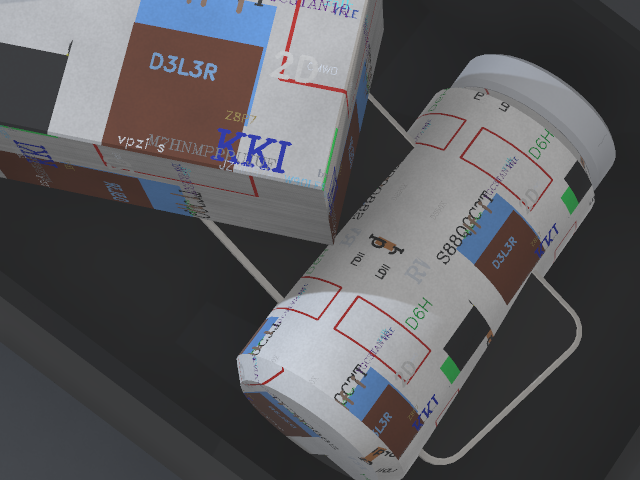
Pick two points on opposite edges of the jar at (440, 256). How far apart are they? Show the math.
Physical size ≈ 15.1 cm
Edges: (298, 445), (569, 85)
Apparent size = √((569 − 298)² + (445 − 85)²) = 451 px
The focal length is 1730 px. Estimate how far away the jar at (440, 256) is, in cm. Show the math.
Distance = focal length × physical size ÷ apparent size = 1730 × 15.1 ÷ 451 = 57.9 cm
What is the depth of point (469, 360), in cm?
55.9
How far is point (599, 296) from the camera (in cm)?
62.9
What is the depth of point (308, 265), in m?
0.568
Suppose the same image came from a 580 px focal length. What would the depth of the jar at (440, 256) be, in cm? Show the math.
Distance = focal length × physical size ÷ apparent size = 580 × 15.1 ÷ 451 = 19.4 cm
